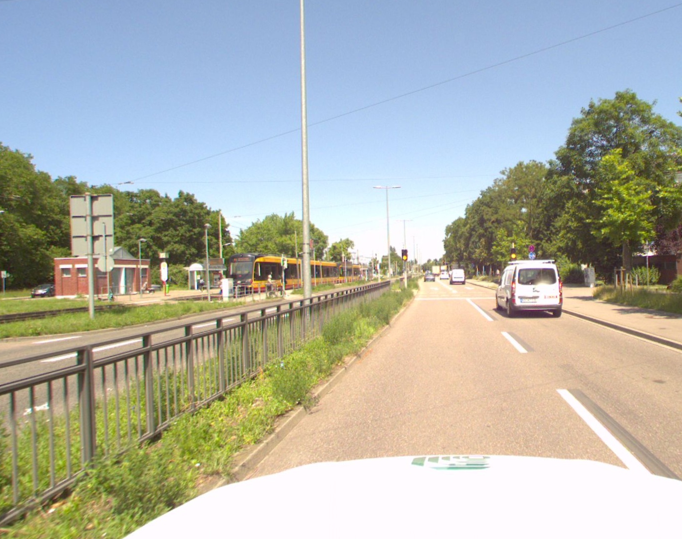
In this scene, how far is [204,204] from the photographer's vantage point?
283 feet

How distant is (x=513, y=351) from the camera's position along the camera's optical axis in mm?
8655

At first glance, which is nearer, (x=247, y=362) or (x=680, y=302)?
(x=247, y=362)

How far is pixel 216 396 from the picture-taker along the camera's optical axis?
18.5 feet

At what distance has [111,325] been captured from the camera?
18442 millimetres

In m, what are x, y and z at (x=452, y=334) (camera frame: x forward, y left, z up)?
(11.53, -2.76, -1.55)

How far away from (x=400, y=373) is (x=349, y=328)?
6.08ft

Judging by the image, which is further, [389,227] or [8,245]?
[8,245]

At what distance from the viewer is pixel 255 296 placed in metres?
39.1

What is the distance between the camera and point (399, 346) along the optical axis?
9.92 m

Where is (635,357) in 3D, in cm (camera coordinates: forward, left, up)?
(743, -503, -148)

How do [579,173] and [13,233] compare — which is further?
[13,233]

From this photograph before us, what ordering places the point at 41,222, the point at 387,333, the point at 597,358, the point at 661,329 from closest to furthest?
1. the point at 597,358
2. the point at 661,329
3. the point at 387,333
4. the point at 41,222

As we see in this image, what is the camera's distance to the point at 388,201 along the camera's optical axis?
4110 centimetres

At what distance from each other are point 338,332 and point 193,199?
79.8 metres

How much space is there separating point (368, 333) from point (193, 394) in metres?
5.89

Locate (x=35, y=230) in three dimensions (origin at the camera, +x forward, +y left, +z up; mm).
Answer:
(77528, 40402, 5250)

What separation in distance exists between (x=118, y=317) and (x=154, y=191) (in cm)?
7289

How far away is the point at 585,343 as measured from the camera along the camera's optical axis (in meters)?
9.09

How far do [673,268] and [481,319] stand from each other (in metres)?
23.8

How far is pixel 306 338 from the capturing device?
29.5ft

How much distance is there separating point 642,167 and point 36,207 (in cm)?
8293

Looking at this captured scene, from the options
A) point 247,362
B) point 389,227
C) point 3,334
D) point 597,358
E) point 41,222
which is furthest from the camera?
point 41,222
